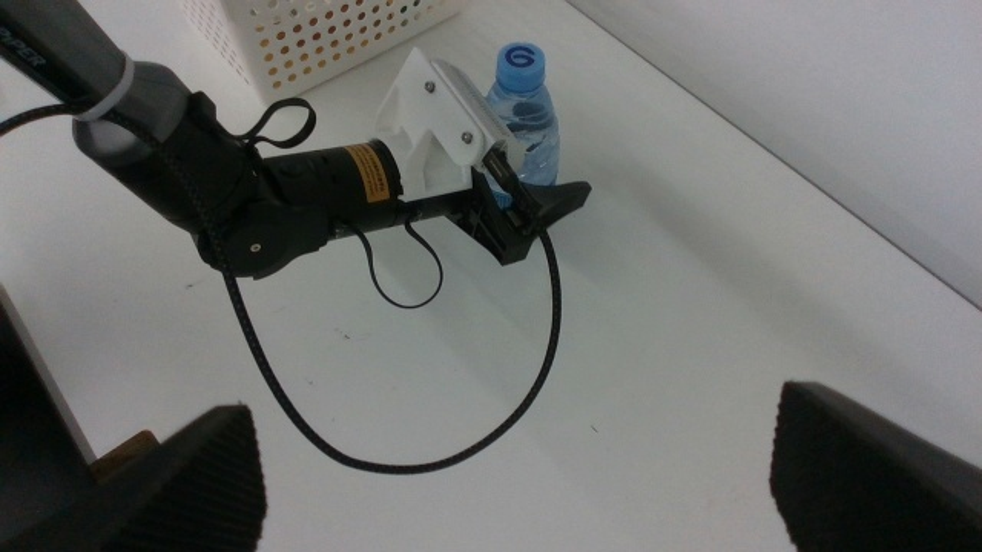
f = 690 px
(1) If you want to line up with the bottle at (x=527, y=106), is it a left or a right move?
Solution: right
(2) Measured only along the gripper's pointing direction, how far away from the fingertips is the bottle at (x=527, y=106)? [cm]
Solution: 38
